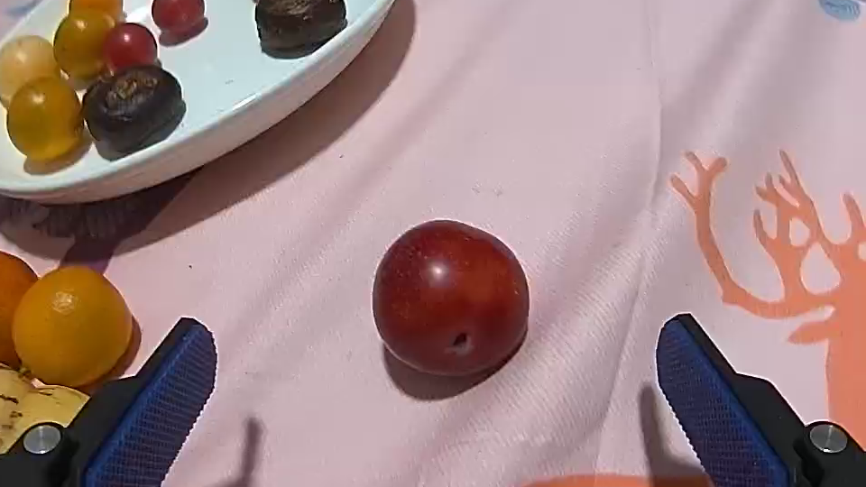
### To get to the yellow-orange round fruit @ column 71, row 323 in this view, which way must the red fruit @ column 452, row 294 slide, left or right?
Left.

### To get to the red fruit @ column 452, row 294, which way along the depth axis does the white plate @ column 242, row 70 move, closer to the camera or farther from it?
Closer.

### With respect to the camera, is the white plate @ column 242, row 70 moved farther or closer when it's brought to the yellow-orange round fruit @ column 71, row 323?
Closer.

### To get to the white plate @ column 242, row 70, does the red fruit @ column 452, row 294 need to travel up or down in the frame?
Up.

